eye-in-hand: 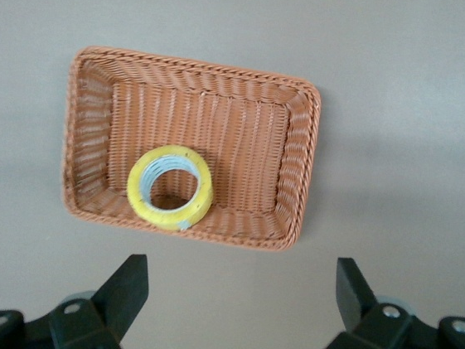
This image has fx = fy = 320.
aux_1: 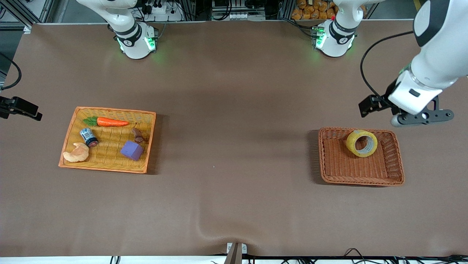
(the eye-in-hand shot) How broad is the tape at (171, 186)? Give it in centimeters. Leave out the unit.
11.3

